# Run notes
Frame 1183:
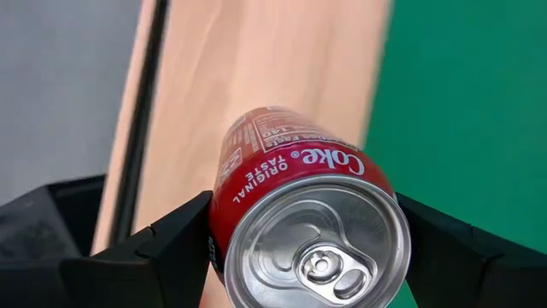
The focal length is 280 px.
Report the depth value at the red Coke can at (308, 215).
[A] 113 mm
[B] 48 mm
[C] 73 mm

C

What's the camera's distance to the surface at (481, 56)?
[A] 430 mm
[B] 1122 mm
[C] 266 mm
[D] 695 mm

C

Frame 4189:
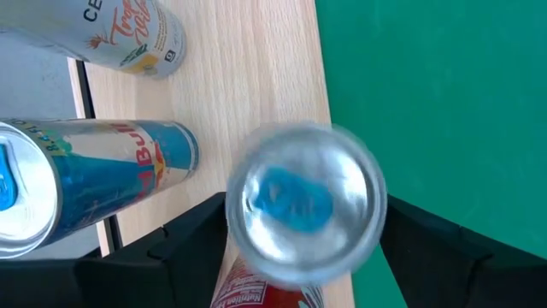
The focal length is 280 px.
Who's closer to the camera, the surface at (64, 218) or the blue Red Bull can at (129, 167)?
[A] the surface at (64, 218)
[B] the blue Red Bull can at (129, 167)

A

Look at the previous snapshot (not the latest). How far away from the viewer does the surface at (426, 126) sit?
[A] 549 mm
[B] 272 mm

B

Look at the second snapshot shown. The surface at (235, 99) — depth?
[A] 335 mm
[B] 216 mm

B

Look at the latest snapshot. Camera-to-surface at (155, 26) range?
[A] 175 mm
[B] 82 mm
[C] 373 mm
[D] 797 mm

A

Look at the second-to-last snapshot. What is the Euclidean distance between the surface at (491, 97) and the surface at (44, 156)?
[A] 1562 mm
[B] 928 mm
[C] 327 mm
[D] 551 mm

A

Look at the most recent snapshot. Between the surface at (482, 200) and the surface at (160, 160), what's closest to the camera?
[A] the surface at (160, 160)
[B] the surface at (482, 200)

A

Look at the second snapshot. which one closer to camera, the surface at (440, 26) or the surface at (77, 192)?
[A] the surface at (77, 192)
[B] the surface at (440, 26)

A

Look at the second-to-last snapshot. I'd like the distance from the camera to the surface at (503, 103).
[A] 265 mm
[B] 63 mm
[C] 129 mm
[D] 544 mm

A

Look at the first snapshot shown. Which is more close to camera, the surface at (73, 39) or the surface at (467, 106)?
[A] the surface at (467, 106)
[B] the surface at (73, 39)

A

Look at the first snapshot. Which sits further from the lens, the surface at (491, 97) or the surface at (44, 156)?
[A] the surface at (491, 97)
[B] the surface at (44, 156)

B

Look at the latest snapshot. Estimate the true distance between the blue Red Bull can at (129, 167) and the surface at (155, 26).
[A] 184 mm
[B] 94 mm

B

